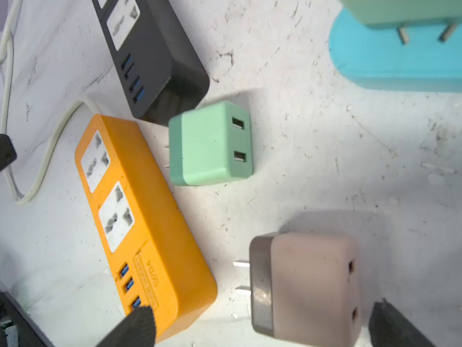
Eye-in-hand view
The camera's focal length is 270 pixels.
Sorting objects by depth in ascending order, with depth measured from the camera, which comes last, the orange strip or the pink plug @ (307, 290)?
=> the orange strip
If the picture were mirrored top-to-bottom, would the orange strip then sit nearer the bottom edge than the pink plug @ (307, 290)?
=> yes
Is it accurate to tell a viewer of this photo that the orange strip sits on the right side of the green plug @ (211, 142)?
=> no
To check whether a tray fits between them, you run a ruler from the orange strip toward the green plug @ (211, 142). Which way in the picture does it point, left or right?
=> right
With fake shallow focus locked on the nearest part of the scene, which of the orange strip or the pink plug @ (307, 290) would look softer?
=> the orange strip
